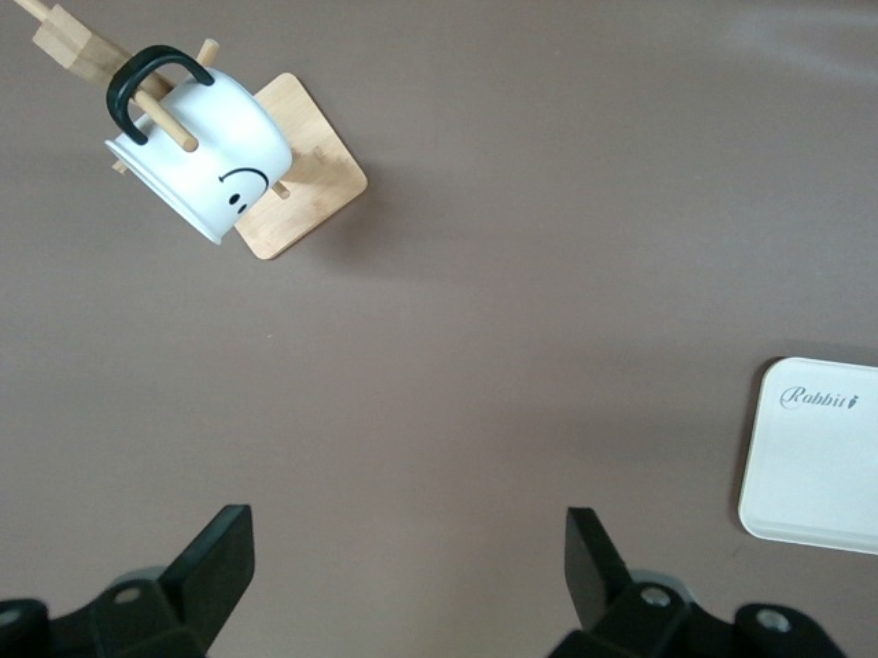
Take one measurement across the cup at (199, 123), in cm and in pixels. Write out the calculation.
Physical size ~ 8.8 cm
Edges: (144, 182), (237, 84)
Size in the image = sqrt((237 - 144)**2 + (182 - 84)**2) = 135 px
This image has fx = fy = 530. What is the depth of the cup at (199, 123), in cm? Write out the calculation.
Depth = focal length * physical size / size in the image = 530 * 8.8 / 135 = 34.5 cm
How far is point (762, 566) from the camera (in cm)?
64.2
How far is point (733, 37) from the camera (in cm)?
58.9
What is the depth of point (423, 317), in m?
0.636
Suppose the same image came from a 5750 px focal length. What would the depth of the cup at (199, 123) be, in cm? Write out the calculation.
Depth = focal length * physical size / size in the image = 5750 * 8.8 / 135 = 374.8 cm
